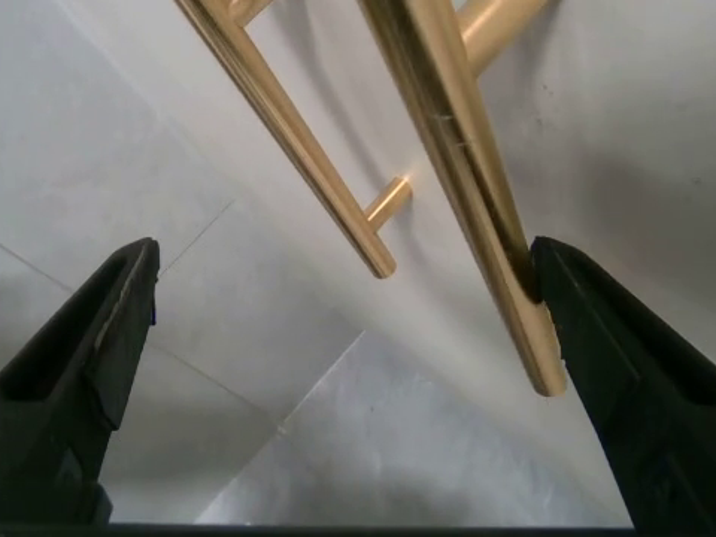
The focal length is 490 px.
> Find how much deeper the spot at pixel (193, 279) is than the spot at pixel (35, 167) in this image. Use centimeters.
17.0 centimetres
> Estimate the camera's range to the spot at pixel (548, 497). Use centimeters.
62.6 centimetres
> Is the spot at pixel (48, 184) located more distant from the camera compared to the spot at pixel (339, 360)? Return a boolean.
false
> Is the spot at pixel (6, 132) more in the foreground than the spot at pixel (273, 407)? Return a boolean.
true
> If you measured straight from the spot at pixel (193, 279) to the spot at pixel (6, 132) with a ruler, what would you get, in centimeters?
26.3 centimetres
